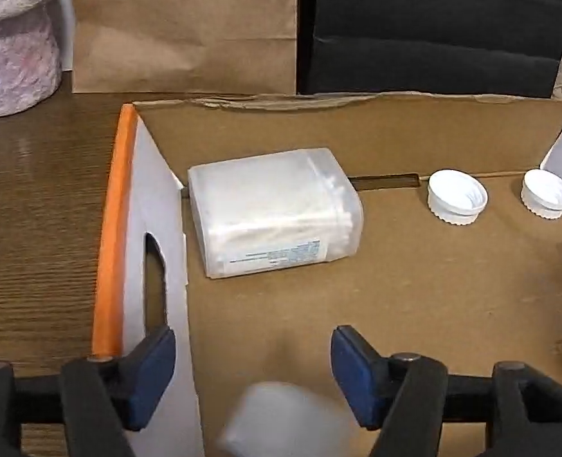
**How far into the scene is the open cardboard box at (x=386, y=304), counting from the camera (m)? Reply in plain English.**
The z-distance from the camera to the open cardboard box at (x=386, y=304) is 0.254 meters.

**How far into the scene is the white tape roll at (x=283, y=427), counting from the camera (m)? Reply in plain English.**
The z-distance from the camera to the white tape roll at (x=283, y=427) is 0.196 meters.

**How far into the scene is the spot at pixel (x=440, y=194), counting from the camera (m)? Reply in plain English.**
The z-distance from the camera to the spot at pixel (x=440, y=194) is 0.303 meters.

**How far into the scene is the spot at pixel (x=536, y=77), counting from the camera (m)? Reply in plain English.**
The z-distance from the camera to the spot at pixel (x=536, y=77) is 0.413 meters.

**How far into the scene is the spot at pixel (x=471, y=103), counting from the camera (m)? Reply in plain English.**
The z-distance from the camera to the spot at pixel (x=471, y=103) is 0.303 meters.

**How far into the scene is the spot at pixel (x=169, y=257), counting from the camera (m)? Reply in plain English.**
The z-distance from the camera to the spot at pixel (x=169, y=257) is 0.233 meters.

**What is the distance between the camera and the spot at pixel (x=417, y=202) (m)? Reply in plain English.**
From where the picture was taken, the spot at pixel (x=417, y=202) is about 0.318 meters away.

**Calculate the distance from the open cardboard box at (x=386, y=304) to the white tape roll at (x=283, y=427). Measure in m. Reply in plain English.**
Measured in 3D, the distance from the open cardboard box at (x=386, y=304) to the white tape roll at (x=283, y=427) is 0.092 meters.

